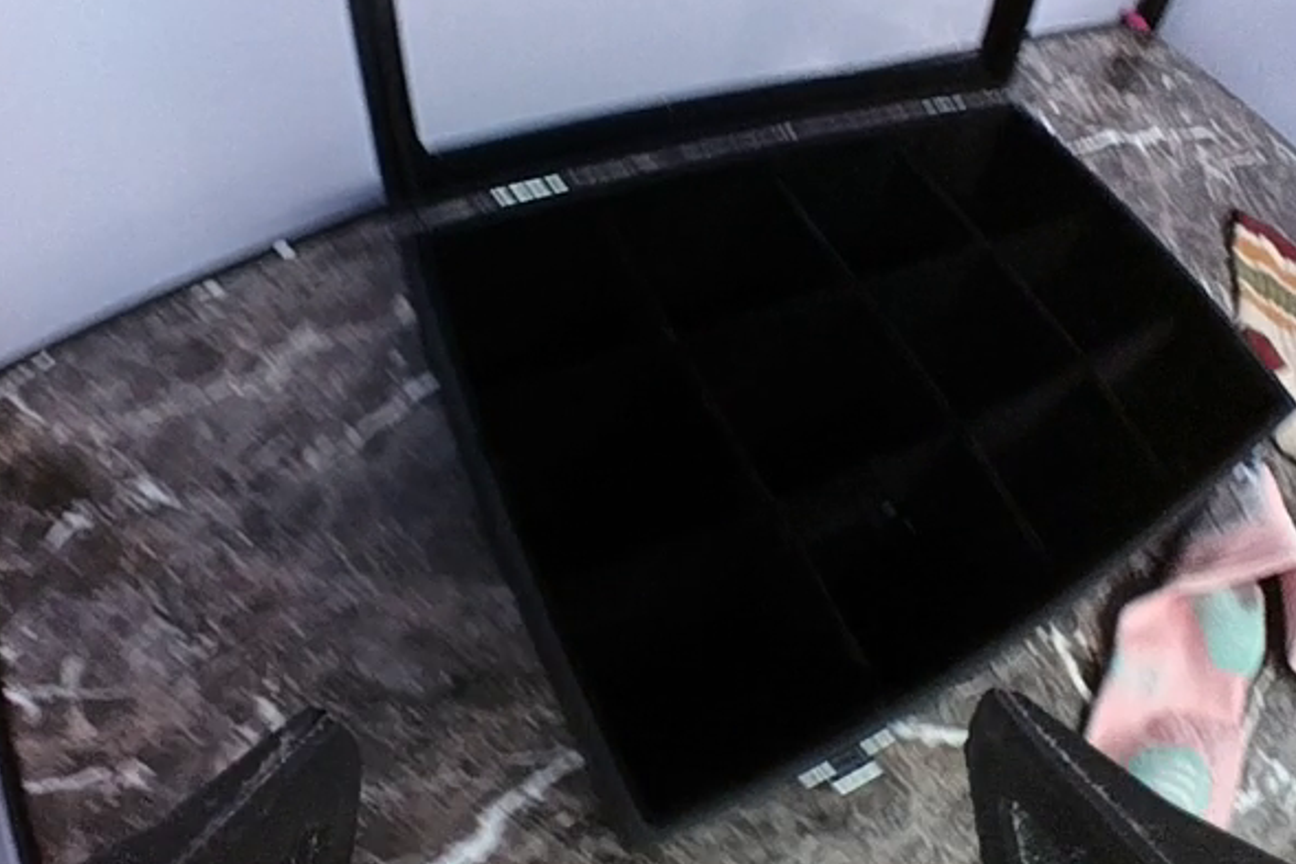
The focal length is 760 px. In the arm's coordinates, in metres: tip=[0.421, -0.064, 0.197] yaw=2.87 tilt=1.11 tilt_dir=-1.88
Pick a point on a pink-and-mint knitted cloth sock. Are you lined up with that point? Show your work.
Pink-and-mint knitted cloth sock: at (1167, 713)
Going straight down, the gripper lands at: (640, 815)
Offset right in the picture ≈ 0.229 m
Offset up in the picture ≈ 0.020 m
Picture right, in the arm's axes = (cos(yaw), sin(yaw)) = (cos(2.87), sin(2.87)) = (-0.963, 0.268)
Picture up, in the arm's axes = (-sin(yaw), cos(yaw)) = (-0.268, -0.963)
Move = offset right · picture right + offset up · picture up = 0.229 · (-0.963, 0.268) + 0.020 · (-0.268, -0.963) = (-0.226, 0.042) m
Goal = tip + move = (0.421, -0.064) + (-0.226, 0.042) = (0.195, -0.022) m
Length of the move = √((-0.226)² + 0.042²) = 0.230 m
Lined up (within 0.02 m)? 0.230 ≥ 0.02, so no
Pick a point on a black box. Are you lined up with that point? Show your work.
Black box: at (821, 372)
Going straight down, the gripper lands at: (640, 815)
Offset right in the picture ≈ 0.073 m
Offset up in the picture ≈ 0.168 m
Picture right, in the arm's axes = (cos(yaw), sin(yaw)) = (cos(2.87), sin(2.87)) = (-0.963, 0.268)
Picture up, in the arm's axes = (-sin(yaw), cos(yaw)) = (-0.268, -0.963)
Move = offset right · picture right + offset up · picture up = 0.073 · (-0.963, 0.268) + 0.168 · (-0.268, -0.963) = (-0.115, -0.142) m
Goal = tip + move = (0.421, -0.064) + (-0.115, -0.142) = (0.306, -0.206) m
Length of the move = √((-0.115)² + (-0.142)²) = 0.183 m
Lined up (within 0.02 m)? 0.183 ≥ 0.02, so no
